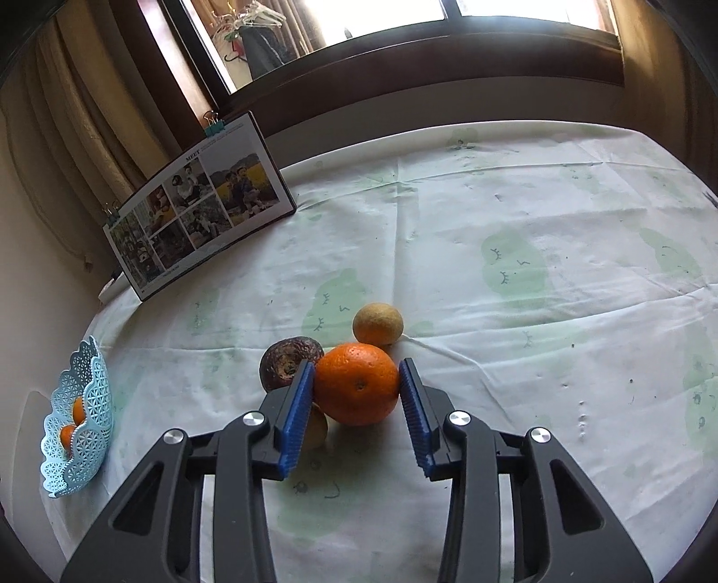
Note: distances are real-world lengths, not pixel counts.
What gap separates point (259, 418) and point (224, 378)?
0.407 ft

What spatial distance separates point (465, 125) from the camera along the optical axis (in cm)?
29.2

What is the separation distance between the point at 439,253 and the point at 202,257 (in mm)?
304

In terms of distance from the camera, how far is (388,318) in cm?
14.2

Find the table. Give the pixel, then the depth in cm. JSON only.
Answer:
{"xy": [539, 233], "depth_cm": 16.6}

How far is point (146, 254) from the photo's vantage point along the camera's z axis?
12.40 inches

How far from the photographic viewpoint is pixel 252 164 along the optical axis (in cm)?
28.8

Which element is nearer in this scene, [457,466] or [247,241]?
[457,466]

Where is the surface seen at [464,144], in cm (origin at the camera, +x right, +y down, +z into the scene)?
(13.7, -19.2, 29.2)

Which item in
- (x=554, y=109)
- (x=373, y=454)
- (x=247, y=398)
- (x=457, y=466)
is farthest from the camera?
(x=554, y=109)

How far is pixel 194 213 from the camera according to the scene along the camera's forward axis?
0.30 m

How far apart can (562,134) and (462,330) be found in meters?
0.34

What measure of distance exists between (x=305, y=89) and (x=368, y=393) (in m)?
0.68

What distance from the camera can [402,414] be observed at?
124 mm

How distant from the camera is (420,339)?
0.15 meters

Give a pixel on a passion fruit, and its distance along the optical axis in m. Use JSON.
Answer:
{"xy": [287, 366], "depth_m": 0.143}

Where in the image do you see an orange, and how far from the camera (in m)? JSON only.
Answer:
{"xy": [357, 384], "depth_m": 0.109}

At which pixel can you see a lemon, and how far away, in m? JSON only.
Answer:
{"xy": [377, 324], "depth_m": 0.142}

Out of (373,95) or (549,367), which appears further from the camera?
(373,95)

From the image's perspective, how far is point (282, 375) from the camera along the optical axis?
14.1 cm

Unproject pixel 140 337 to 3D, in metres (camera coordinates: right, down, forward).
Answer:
(-0.279, 0.054, 0.274)
